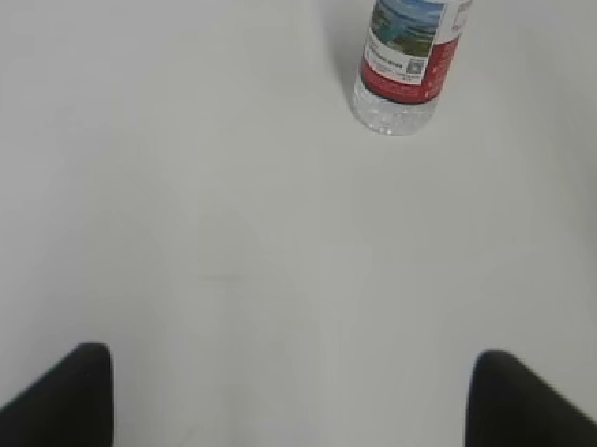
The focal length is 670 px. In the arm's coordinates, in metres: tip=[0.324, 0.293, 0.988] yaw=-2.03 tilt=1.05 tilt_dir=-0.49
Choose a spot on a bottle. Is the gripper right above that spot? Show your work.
Bottle: at (416, 26)
Where the gripper would land: below the image
Offset right in the image ≈ 0.084 m
Offset up in the image ≈ 0.297 m
Image right, in the arm's axes = (cos(yaw), sin(yaw)) = (cos(-2.03), sin(-2.03)) = (-0.443, -0.896)
Image up, in the arm's axes = (-sin(yaw), cos(yaw)) = (0.896, -0.443)
Move = offset right × image right + offset up × image up = 0.084 × (-0.443, -0.896) + 0.297 × (0.896, -0.443) = (0.229, -0.207) m
Target = tip + move = (0.324, 0.293) + (0.229, -0.207) = (0.553, 0.086) m
Distance to move = √(0.229² + (-0.207)²) = 0.309 m
Lined up (within 0.02 m)? 0.309 ≥ 0.02, so no
